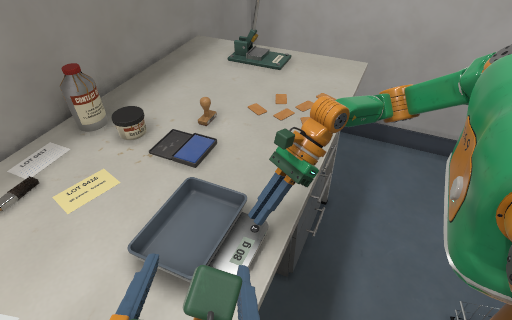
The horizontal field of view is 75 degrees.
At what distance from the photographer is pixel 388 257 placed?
4.838 feet

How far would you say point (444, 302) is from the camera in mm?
1318

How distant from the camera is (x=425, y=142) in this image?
6.517 ft

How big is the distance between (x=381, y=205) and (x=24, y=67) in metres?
1.572

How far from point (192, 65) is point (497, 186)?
3.697 feet

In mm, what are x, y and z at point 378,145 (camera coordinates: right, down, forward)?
(764, -90, 2077)

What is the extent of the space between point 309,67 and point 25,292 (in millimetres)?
1054

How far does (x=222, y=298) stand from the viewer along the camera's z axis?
0.161 meters

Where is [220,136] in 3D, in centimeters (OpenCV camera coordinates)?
(-9.8, -6.5, 91.6)

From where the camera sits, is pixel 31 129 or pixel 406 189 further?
pixel 406 189

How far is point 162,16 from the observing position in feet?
4.207

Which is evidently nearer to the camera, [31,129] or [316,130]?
[316,130]

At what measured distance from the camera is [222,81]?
1158 mm

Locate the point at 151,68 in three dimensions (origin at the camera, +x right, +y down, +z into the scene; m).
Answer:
(-0.390, -0.342, 1.244)

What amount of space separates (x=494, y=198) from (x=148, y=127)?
2.768 ft

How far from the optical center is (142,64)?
4.104 ft

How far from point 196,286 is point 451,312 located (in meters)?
1.472

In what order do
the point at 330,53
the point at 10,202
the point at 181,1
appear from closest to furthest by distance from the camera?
the point at 10,202 → the point at 181,1 → the point at 330,53

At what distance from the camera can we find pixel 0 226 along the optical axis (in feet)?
2.265

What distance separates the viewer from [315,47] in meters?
1.928

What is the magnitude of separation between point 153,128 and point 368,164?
137.9 centimetres

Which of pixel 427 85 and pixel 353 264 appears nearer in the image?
pixel 427 85

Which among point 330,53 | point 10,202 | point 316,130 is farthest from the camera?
point 330,53
